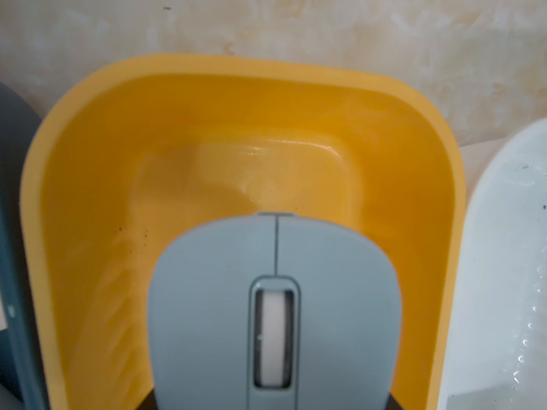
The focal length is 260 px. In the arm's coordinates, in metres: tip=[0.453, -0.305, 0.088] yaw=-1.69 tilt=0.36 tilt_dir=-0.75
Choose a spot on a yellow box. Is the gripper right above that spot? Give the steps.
Yellow box: pixel (177, 142)
Going straight down, the gripper lands at: (247, 291)
Gap right in the picture ≈ -0.035 m
Gap up in the picture ≈ 0.083 m
Picture right, in the arm's axes = (cos(yaw), sin(yaw)) = (cos(-1.69), sin(-1.69)) = (-0.119, -0.993)
Picture up, in the arm's axes = (-sin(yaw), cos(yaw)) = (0.993, -0.119)
Move = gap right × picture right + gap up × picture up = -0.035 × (-0.119, -0.993) + 0.083 × (0.993, -0.119) = (0.087, 0.025) m
New position = tip + move = (0.453, -0.305) + (0.087, 0.025) = (0.540, -0.280) m
Length of the move = √(0.087² + 0.025²) = 0.091 m
Lined up (within 0.02 m)? 0.091 ≥ 0.02, so no
